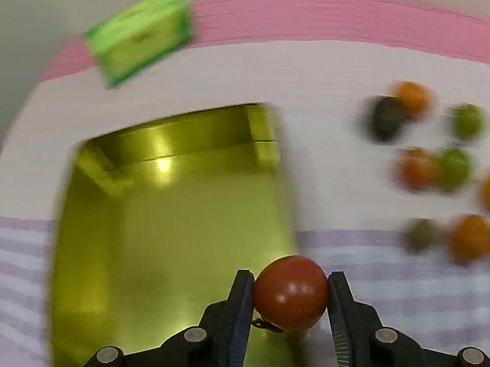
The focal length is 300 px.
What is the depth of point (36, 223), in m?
0.223
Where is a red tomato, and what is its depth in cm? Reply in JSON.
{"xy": [290, 291], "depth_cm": 10.5}
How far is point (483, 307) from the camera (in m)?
0.183
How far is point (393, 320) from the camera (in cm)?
18.4
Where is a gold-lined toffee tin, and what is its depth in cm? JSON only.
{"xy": [173, 213], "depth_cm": 22.4}
